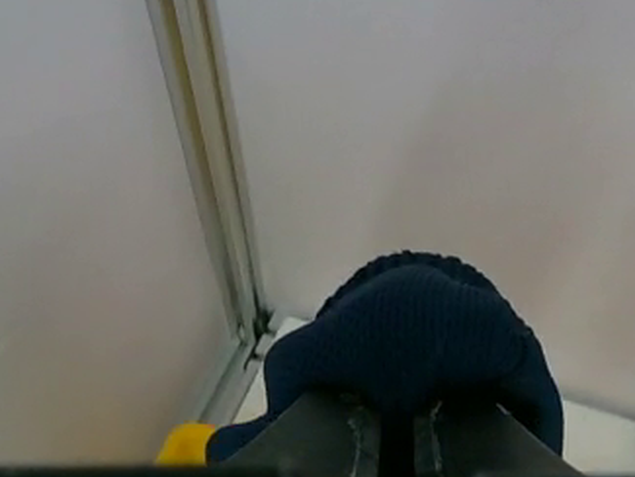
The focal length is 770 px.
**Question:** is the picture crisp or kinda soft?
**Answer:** soft and a bit blurry

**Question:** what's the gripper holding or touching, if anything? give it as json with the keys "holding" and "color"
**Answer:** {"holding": "knitted fabric item", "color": "navy blue"}

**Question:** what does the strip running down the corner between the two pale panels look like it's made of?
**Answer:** metal, probably aluminum

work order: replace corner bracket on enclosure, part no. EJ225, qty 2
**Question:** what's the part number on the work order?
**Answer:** the part number is EJ225.

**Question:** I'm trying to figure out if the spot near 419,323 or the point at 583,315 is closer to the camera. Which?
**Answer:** the spot near 419,323

